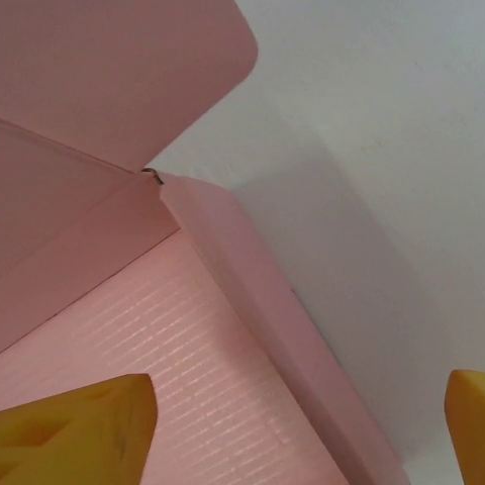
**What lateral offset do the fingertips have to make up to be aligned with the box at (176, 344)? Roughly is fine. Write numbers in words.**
Four centimetres to the left.

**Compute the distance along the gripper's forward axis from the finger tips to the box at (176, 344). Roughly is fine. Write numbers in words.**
Three centimetres.

